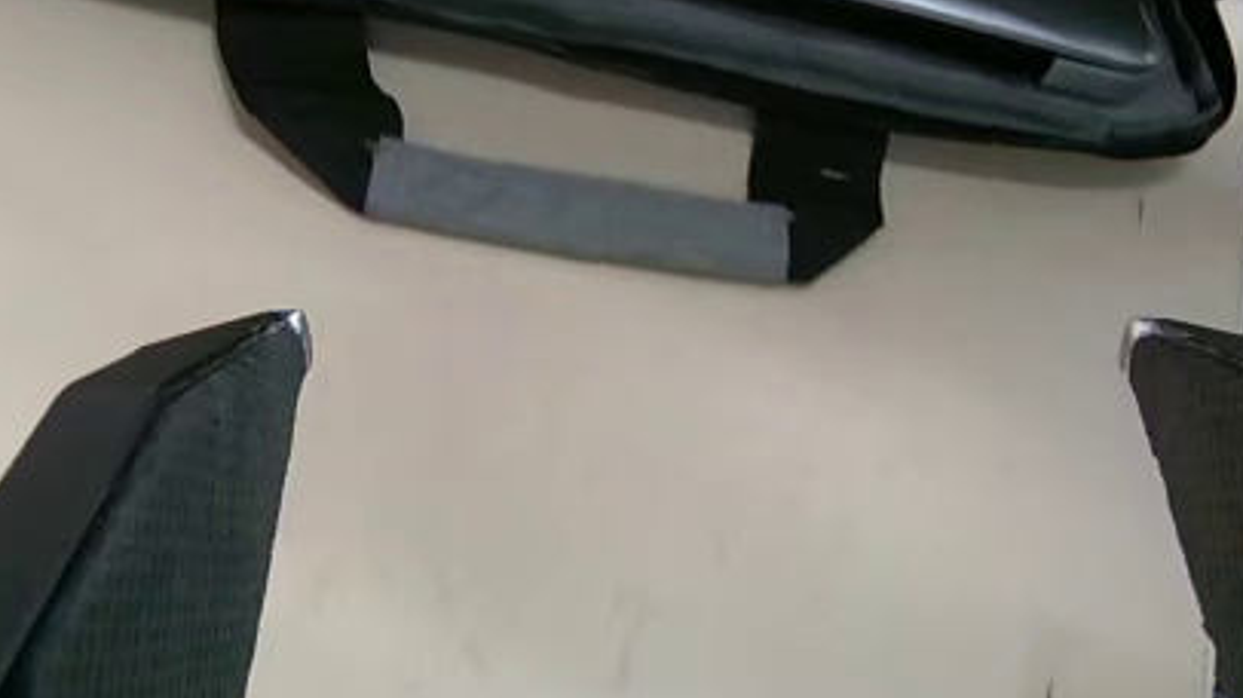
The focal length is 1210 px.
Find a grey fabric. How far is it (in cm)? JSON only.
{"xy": [589, 218], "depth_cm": 26.5}
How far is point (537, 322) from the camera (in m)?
0.250
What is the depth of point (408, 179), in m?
0.261
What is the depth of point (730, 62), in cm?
28.9
